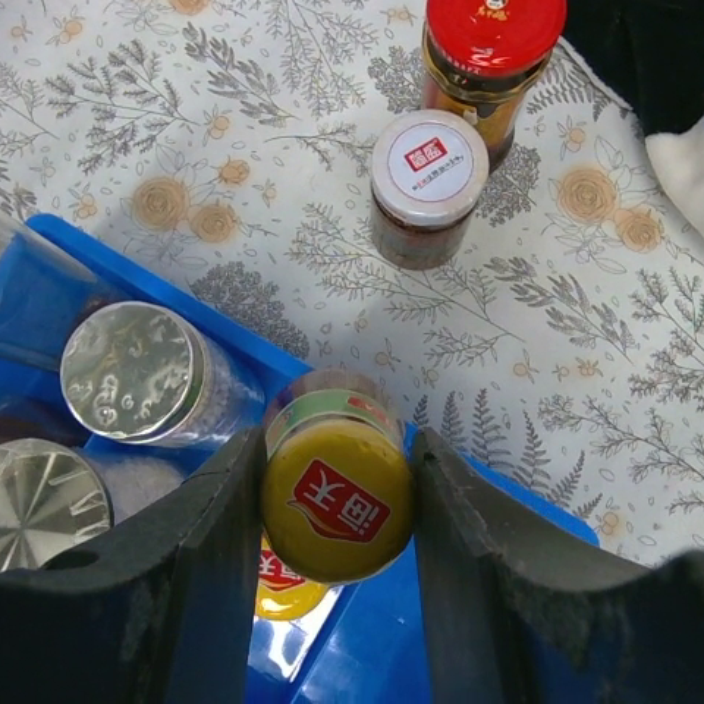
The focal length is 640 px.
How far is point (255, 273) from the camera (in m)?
0.424
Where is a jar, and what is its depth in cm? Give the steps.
Location: (429, 157)
Endpoints: (372, 188), (482, 191)
Size in pixels = sqrt((482 - 372)**2 + (191 - 188)**2) = 110 px
Actual size ~ 5.7 cm
Distance = focal length * actual size / size in pixels = 640 * 5.7 / 110 = 33.2 cm
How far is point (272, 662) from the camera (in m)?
0.383
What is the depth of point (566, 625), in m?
0.048
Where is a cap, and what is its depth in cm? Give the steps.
Location: (135, 355)
Endpoints: (63, 354), (201, 389)
Size in pixels = sqrt((201 - 63)**2 + (389 - 354)**2) = 142 px
Actual size ~ 6.0 cm
Distance = focal length * actual size / size in pixels = 640 * 6.0 / 142 = 27.0 cm
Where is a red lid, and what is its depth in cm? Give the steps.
Location: (497, 35)
Endpoints: (434, 38), (558, 38)
Size in pixels = 558 - 434 = 124 px
Actual size ~ 5.8 cm
Distance = focal length * actual size / size in pixels = 640 * 5.8 / 124 = 29.9 cm
